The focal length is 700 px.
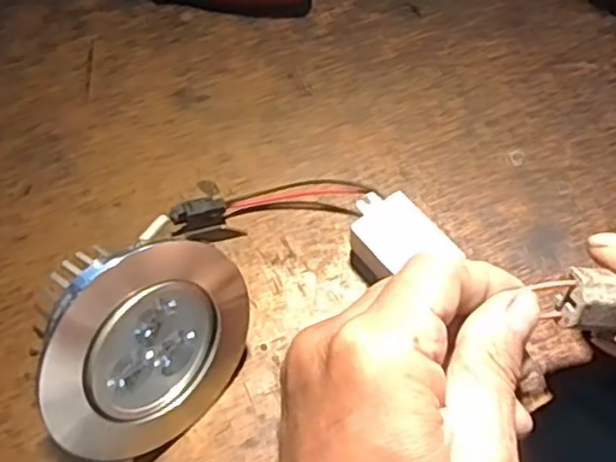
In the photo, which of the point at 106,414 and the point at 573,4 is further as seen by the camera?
the point at 573,4

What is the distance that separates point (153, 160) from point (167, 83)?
4.5 centimetres

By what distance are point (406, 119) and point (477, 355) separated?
148 millimetres

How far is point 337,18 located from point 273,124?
0.08 metres

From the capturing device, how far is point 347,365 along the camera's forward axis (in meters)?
0.22

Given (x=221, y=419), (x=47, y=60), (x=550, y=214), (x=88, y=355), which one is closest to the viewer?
(x=88, y=355)

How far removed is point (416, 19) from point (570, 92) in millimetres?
89

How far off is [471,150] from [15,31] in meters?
0.25

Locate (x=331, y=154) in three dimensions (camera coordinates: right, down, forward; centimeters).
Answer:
(1.1, -3.7, 34.0)

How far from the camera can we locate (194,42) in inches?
14.50

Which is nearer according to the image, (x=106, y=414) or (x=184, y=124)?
(x=106, y=414)

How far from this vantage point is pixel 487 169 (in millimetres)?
336

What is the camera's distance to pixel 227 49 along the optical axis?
1.203ft

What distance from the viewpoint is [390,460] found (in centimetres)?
20.8

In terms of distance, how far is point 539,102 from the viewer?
353 mm

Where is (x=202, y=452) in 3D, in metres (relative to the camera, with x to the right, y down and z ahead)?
(-0.041, 0.086, 0.278)

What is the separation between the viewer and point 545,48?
369 mm

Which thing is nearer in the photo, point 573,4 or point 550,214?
point 550,214

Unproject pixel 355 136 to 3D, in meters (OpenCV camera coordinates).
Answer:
(0.023, -0.046, 0.343)

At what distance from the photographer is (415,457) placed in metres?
0.21

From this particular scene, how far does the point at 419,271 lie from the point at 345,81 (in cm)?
15.2

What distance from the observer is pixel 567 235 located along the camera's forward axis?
321mm

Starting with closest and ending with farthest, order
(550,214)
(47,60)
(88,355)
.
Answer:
(88,355) → (550,214) → (47,60)
